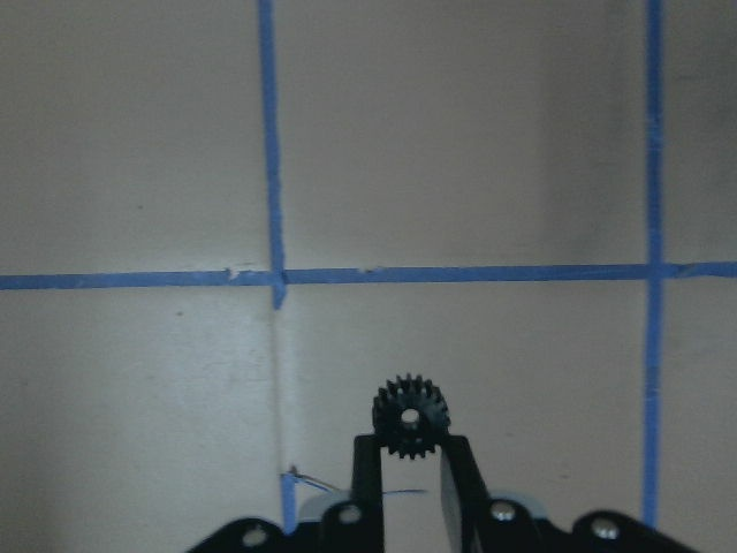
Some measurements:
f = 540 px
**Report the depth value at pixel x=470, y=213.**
35.2 centimetres

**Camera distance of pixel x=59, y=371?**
38.2 centimetres

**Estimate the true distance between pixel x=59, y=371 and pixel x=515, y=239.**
33.2 centimetres

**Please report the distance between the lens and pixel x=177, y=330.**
37.3 centimetres

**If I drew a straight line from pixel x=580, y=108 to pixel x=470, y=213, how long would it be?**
9.5 centimetres

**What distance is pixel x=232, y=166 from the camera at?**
35.8 centimetres

